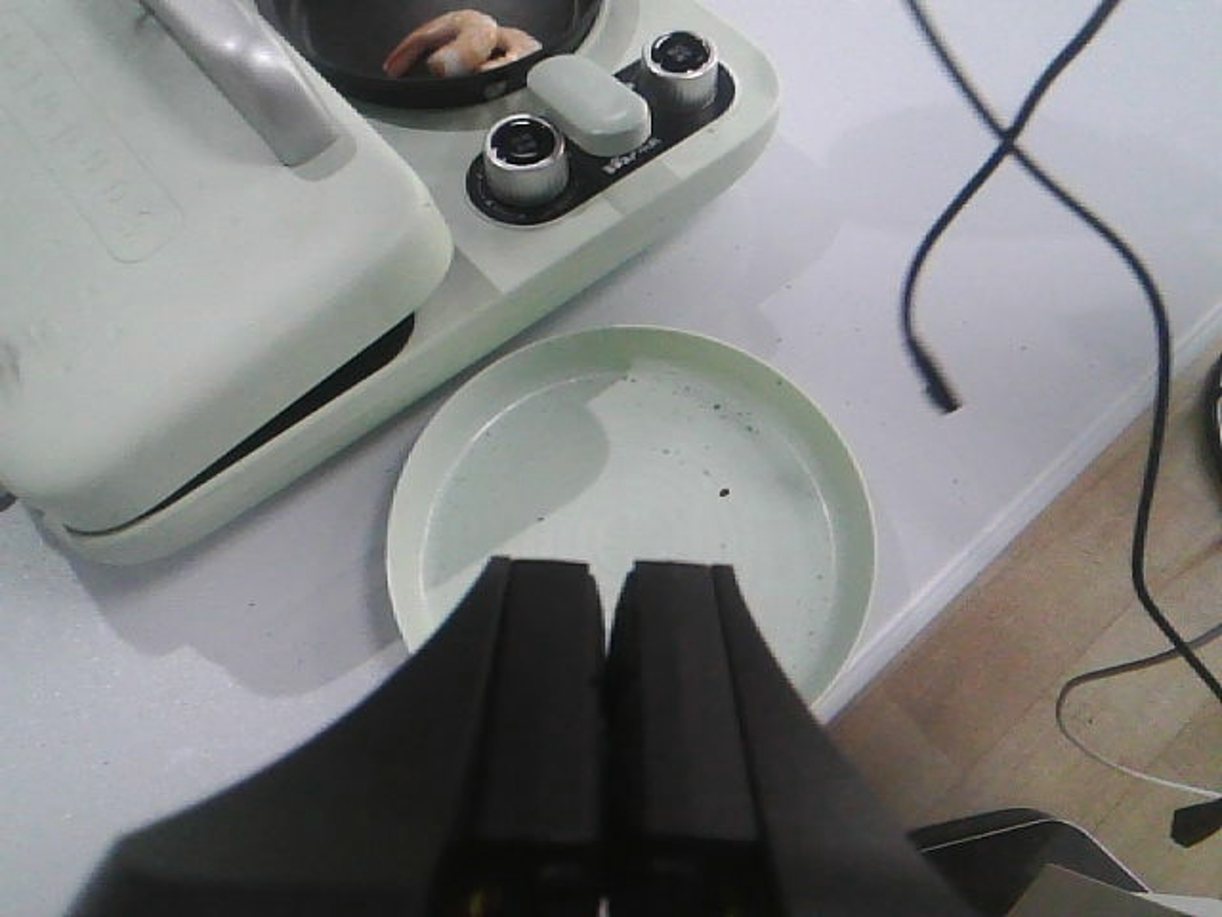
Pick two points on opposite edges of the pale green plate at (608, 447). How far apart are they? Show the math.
True size ≈ 18.3 cm
Edge pixels: (405, 469), (871, 532)
Apparent size = √((871 - 405)² + (532 - 469)²) = 470 px
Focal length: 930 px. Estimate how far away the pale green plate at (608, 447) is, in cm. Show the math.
Depth = focal length · true size / apparent size = 930 · 18.3 / 470 = 36.2 cm
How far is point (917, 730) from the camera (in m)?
1.079
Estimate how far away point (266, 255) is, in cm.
30.6
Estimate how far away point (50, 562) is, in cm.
37.2
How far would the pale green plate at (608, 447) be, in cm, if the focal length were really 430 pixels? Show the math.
Depth = focal length · true size / apparent size = 430 · 18.3 / 470 = 16.7 cm
